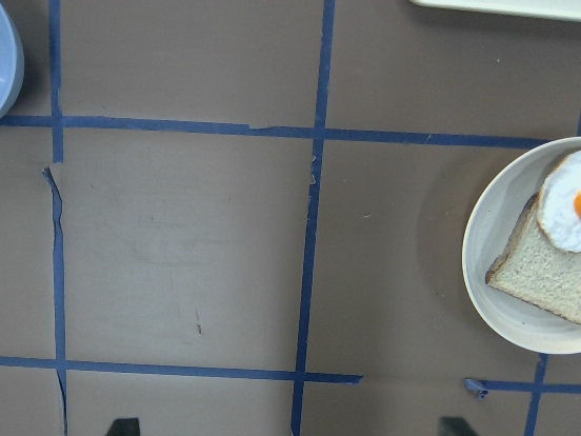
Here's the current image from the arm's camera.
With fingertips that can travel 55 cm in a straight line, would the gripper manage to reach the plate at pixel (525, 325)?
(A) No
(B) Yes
B

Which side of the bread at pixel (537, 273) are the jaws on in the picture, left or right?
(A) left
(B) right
A

